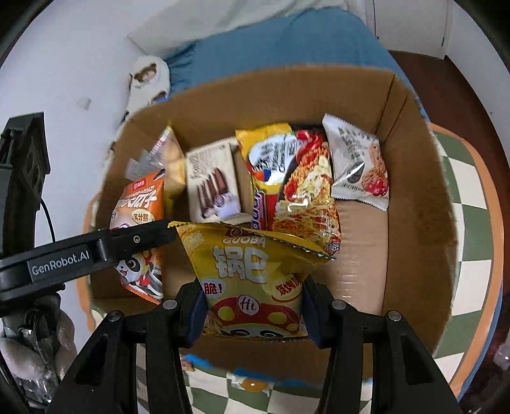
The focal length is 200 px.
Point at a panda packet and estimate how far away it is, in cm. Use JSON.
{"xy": [250, 273], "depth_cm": 9.4}
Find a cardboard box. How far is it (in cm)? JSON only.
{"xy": [395, 260], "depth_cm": 17.9}
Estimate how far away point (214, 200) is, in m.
0.242
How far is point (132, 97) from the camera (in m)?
1.110
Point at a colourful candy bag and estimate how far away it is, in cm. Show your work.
Position in the image: (287, 163)
Edge pixels: (253, 197), (331, 184)
Span in the image = √((331 - 253)² + (197 - 184)²) = 79 px
Actual span ≈ 8.6 cm
Depth = focal length · actual span / span in the image = 200 · 8.6 / 79 = 21.8 cm
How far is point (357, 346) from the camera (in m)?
0.051
